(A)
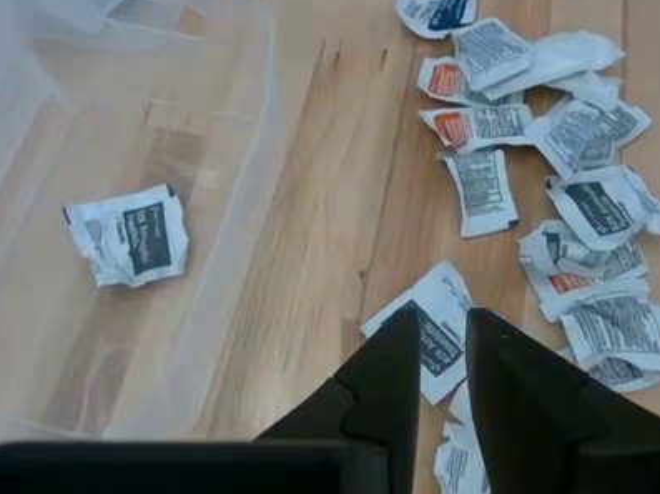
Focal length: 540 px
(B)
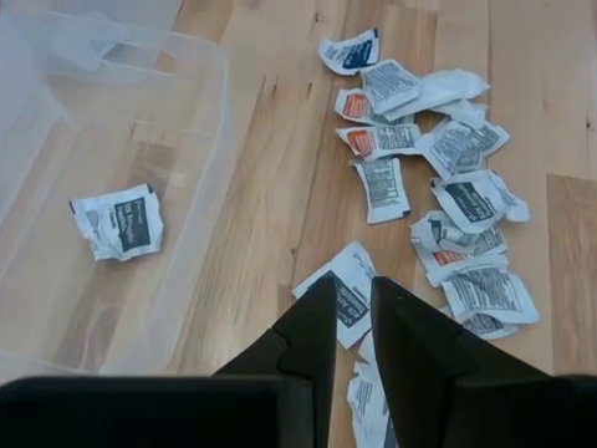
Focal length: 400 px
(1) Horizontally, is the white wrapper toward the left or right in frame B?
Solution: right
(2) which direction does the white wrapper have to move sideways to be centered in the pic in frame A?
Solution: left
